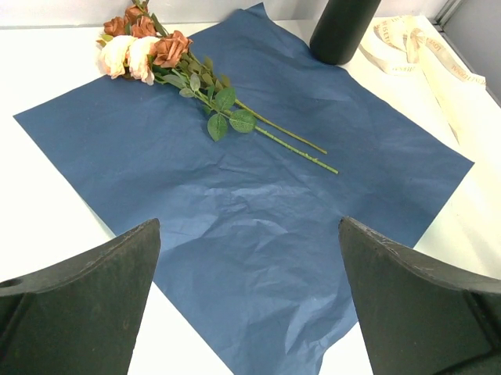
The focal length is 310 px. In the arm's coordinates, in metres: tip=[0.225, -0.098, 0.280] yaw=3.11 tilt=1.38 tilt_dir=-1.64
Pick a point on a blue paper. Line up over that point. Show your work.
Blue paper: at (249, 212)
Going straight down, the gripper lands at: (214, 304)
Offset right in the picture ≈ 0.045 m
Offset up in the picture ≈ 0.128 m
Picture right, in the arm's axes = (cos(yaw), sin(yaw)) = (cos(3.11), sin(3.11)) = (-1.000, 0.032)
Picture up, in the arm's axes = (-sin(yaw), cos(yaw)) = (-0.032, -1.000)
Move = offset right × picture right + offset up × picture up = 0.045 × (-1.000, 0.032) + 0.128 × (-0.032, -1.000) = (-0.049, -0.127) m
Target = tip + move = (0.225, -0.098) + (-0.049, -0.127) = (0.176, -0.225) m
Length of the move = √((-0.049)² + (-0.127)²) = 0.136 m
Lined up to begin with (within 0.02 m)? 0.136 ≥ 0.02, so no
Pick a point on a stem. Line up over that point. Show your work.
Stem: at (256, 115)
Going straight down, the gripper lands at: (214, 304)
Offset right in the picture ≈ 0.056 m
Offset up in the picture ≈ 0.312 m
Picture right, in the arm's axes = (cos(yaw), sin(yaw)) = (cos(3.11), sin(3.11)) = (-1.000, 0.032)
Picture up, in the arm's axes = (-sin(yaw), cos(yaw)) = (-0.032, -1.000)
Move = offset right × picture right + offset up × picture up = 0.056 × (-1.000, 0.032) + 0.312 × (-0.032, -1.000) = (-0.066, -0.310) m
Target = tip + move = (0.225, -0.098) + (-0.066, -0.310) = (0.159, -0.408) m
Length of the move = √((-0.066)² + (-0.310)²) = 0.317 m
Lined up to begin with (within 0.02 m)? 0.317 ≥ 0.02, so no
